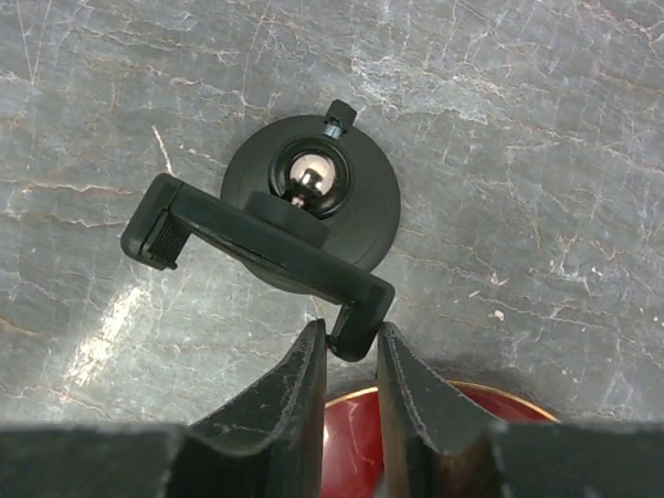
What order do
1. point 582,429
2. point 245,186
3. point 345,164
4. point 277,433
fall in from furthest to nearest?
point 245,186
point 345,164
point 277,433
point 582,429

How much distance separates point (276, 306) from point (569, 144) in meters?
0.23

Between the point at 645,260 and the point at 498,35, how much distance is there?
0.19 m

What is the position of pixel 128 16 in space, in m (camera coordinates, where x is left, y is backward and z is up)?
(0.124, -0.315, 0.143)

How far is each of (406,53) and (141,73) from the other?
0.548 feet

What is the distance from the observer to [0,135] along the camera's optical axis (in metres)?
0.31

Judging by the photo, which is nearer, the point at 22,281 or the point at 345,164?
the point at 345,164

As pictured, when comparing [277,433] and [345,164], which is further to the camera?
[345,164]

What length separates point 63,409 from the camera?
0.32m

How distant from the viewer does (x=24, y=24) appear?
312 millimetres

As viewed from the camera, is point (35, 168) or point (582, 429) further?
point (35, 168)

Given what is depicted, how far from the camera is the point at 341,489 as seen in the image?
329 mm

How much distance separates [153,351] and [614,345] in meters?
0.32

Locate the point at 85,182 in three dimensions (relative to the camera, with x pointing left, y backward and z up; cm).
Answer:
(15.2, -31.8, 4.1)

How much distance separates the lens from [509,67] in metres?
0.33

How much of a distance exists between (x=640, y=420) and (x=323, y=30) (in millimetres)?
356

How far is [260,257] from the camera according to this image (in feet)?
0.46

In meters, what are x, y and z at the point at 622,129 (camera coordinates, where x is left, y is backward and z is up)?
(-0.200, -0.335, 0.082)

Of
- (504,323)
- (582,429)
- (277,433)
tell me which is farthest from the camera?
(504,323)

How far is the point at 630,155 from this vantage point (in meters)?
0.34

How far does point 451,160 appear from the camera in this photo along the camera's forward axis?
0.33 metres

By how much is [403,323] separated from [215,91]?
0.19 metres

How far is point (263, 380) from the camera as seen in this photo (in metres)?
0.10
